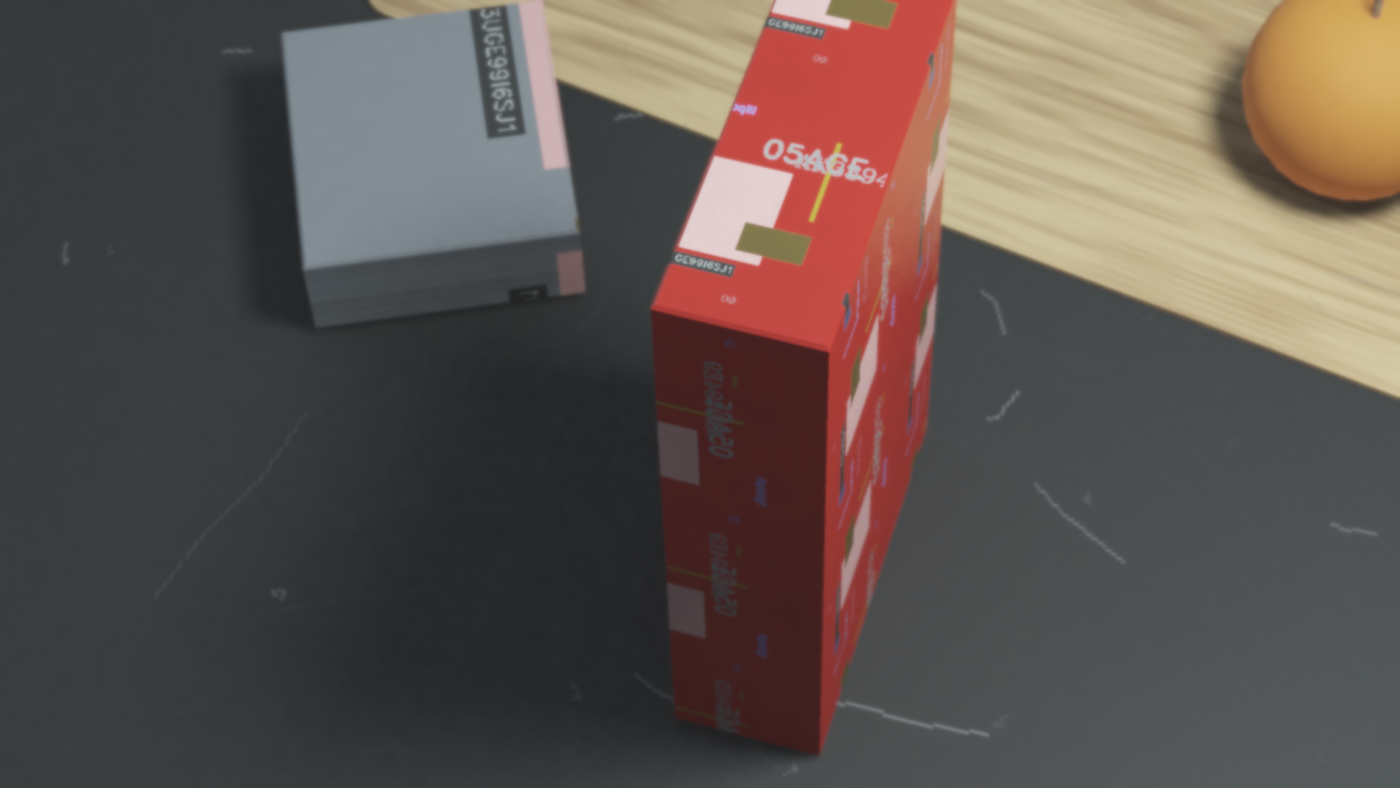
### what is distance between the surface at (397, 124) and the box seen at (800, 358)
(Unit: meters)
0.241 m

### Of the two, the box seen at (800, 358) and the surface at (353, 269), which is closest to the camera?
the box seen at (800, 358)

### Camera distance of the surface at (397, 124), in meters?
0.794 m

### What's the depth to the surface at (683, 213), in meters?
0.811 m

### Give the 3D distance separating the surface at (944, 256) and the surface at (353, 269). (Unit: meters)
0.157 m

